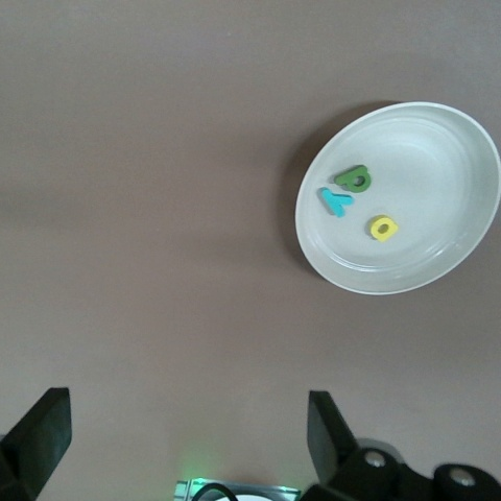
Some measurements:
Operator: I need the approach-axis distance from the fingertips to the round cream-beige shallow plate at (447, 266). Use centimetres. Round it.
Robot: Close to 26 centimetres.
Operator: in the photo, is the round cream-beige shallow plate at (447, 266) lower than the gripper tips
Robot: No.
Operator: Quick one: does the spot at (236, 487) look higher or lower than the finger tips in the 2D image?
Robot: The spot at (236, 487) is lower in the 2D image.
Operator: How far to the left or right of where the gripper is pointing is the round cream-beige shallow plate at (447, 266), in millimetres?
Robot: About 253 millimetres right.
